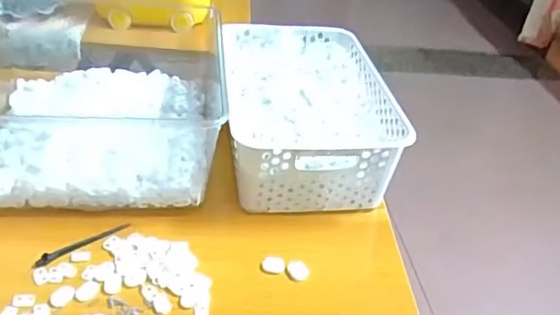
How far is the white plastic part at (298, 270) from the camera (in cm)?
57.7
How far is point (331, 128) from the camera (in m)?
0.672
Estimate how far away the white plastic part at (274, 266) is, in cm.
58.0
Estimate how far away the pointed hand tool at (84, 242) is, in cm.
57.9
